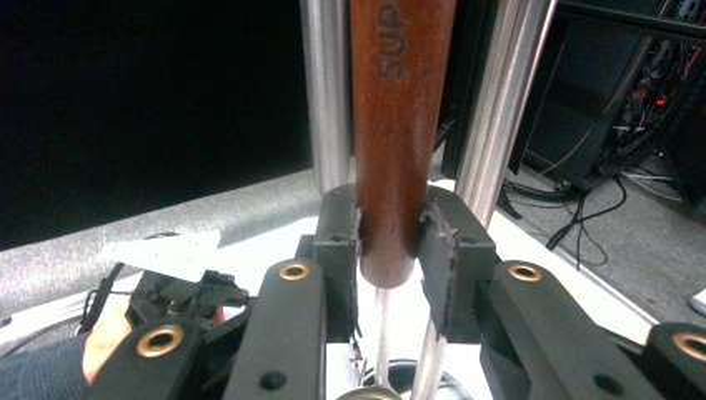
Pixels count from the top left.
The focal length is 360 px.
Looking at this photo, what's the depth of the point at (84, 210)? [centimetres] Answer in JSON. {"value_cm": 116.3}
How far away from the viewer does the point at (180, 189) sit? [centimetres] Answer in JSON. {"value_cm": 128.6}
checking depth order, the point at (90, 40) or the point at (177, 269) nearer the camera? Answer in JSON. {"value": "point at (177, 269)"}
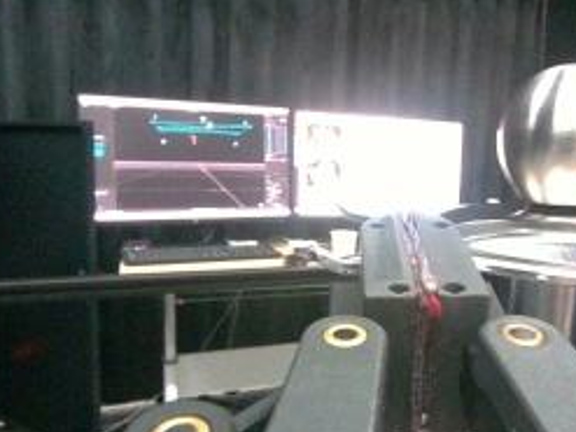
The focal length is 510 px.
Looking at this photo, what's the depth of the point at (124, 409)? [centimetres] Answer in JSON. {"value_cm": 200.1}
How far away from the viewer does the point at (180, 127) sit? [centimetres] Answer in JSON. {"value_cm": 151.2}
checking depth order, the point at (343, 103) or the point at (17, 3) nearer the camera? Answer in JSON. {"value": "point at (17, 3)"}
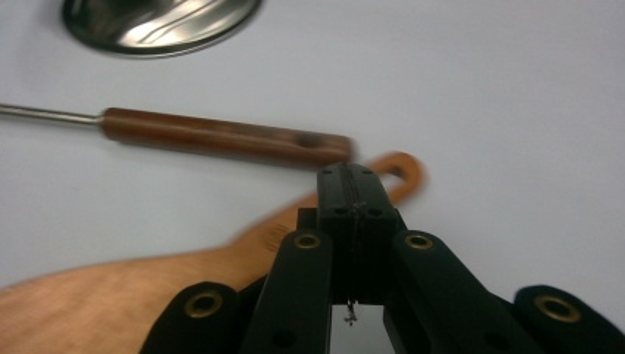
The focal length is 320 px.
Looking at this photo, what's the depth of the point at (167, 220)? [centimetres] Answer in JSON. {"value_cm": 14.6}
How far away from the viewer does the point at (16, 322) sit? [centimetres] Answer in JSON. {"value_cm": 11.8}
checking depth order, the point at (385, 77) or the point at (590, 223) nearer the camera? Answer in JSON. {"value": "point at (590, 223)"}
